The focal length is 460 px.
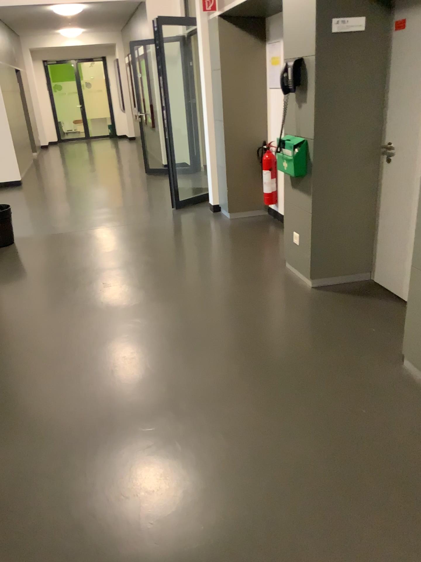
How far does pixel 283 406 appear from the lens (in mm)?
2271

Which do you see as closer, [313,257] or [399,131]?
[399,131]

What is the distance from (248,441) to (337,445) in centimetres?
39

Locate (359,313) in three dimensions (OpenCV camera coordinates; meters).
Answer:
(1.00, 0.26, 3.09)

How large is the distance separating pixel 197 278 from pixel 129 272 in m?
0.65

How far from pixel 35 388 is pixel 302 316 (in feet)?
5.62

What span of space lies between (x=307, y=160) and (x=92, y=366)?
77.4 inches

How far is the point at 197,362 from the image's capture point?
2693mm

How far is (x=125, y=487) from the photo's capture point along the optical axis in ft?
6.14

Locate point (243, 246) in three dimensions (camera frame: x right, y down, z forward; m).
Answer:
(0.33, -0.28, 4.47)

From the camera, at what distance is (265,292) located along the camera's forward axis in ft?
11.5

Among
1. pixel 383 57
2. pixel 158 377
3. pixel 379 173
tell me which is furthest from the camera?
pixel 379 173

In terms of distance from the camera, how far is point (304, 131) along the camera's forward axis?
3.25 meters

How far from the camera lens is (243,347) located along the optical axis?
2.81 metres

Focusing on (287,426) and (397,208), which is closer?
(287,426)

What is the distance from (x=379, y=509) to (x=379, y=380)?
822mm

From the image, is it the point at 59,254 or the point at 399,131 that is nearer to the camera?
the point at 399,131

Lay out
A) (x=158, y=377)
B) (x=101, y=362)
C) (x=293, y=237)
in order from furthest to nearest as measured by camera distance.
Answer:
(x=293, y=237) → (x=101, y=362) → (x=158, y=377)

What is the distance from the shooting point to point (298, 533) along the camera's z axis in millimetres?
1637

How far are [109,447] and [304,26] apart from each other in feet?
9.20

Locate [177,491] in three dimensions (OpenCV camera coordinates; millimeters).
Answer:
(-126, 855, 1833)

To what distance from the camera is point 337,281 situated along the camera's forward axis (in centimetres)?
351

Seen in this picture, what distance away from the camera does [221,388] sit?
244cm
